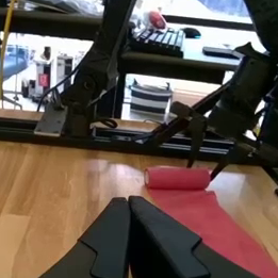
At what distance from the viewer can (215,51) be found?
1205mm

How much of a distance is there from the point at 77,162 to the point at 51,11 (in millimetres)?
622

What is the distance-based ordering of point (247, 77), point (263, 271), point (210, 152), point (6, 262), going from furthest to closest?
point (210, 152), point (247, 77), point (263, 271), point (6, 262)

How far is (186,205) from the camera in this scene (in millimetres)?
550

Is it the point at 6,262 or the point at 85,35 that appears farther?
the point at 85,35

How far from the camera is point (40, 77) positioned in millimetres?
3350

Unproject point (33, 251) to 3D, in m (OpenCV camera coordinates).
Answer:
(-0.127, 0.136, 0.396)

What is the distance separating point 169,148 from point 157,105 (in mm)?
2778

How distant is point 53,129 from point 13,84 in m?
2.902

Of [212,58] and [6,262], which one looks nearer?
[6,262]

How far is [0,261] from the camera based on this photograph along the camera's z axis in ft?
1.217

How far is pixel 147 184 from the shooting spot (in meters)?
0.588

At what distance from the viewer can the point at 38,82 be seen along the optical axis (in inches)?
132.28

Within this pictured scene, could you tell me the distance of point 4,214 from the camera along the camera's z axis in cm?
45.1

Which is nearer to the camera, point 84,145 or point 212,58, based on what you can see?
point 84,145

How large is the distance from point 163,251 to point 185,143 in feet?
2.247

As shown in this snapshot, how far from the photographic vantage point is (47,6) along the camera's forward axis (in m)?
1.042

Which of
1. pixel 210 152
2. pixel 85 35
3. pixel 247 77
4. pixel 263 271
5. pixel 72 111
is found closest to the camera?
pixel 263 271

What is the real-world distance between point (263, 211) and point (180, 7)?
10.898 ft

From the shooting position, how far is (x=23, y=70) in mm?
3345

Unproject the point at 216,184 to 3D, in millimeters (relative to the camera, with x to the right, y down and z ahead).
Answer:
(134, 82, 634)

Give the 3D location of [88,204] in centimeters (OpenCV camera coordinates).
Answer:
(-7.6, 9.7, 50.9)
